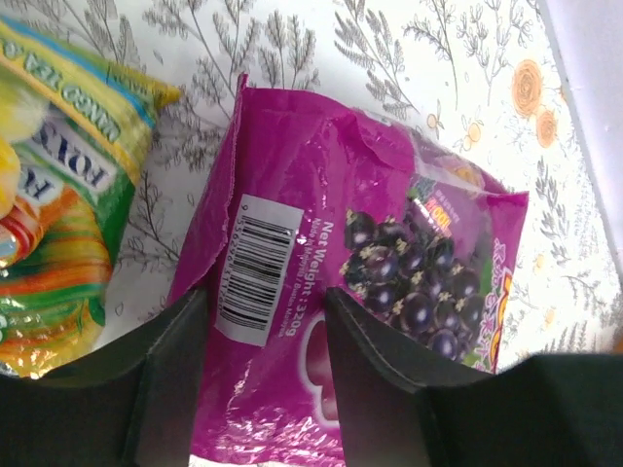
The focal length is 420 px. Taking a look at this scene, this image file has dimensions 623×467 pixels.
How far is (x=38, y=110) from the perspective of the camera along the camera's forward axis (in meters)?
0.11

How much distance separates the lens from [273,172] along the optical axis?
0.417ft

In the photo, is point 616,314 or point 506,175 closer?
point 506,175

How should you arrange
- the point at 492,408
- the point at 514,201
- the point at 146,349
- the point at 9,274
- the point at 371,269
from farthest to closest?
1. the point at 514,201
2. the point at 371,269
3. the point at 9,274
4. the point at 146,349
5. the point at 492,408

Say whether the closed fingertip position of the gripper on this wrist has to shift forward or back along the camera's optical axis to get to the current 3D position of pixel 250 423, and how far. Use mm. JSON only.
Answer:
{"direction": "back", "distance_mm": 22}

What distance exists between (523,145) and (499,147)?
0.095 ft

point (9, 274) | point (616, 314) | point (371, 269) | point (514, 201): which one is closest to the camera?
point (9, 274)

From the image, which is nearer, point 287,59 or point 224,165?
point 224,165

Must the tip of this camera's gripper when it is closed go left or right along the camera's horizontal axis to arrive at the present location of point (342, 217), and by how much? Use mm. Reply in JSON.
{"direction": "right", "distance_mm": 25}

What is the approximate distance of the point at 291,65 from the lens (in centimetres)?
19.8

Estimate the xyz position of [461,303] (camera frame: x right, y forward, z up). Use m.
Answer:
(0.057, 0.165, -0.027)

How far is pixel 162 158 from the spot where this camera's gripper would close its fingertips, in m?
0.07

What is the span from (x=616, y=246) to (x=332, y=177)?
42.6 cm

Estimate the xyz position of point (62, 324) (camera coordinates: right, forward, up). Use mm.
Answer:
(-80, 127, -29)

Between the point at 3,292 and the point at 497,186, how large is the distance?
0.641ft

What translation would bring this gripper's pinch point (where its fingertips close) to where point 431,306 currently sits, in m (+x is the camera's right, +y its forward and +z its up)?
(0.059, 0.009, -0.007)

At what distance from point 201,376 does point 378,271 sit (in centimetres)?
7.0

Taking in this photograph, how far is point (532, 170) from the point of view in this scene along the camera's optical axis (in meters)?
0.33

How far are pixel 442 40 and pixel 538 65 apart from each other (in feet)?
0.35

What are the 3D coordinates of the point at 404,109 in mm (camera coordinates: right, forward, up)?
(52, 244, 71)

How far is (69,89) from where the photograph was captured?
0.12 meters

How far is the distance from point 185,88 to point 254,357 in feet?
0.37

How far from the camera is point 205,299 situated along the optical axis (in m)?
0.13

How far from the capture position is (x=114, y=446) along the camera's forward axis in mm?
55

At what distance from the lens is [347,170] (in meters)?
0.14

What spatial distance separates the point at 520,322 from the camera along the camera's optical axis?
350mm

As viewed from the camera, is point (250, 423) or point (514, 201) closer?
point (250, 423)
